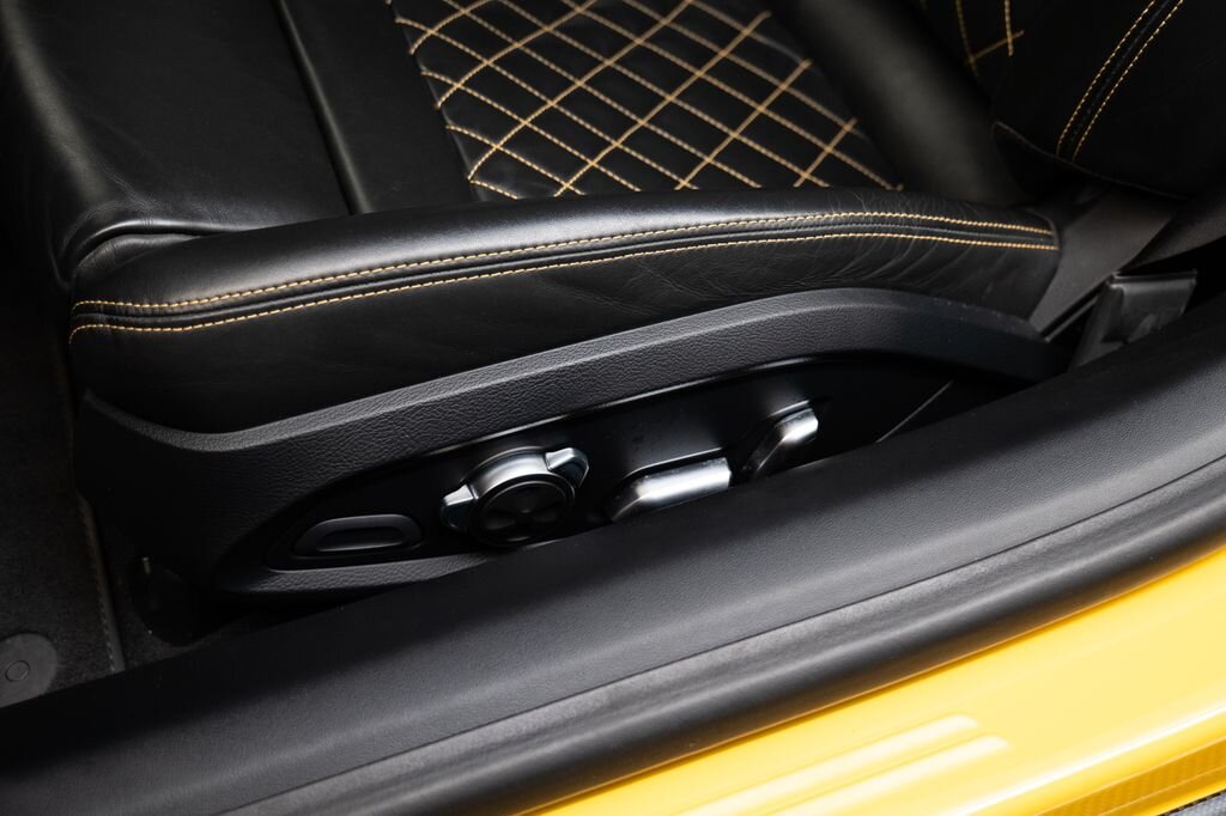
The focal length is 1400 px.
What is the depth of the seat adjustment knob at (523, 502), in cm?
68.3
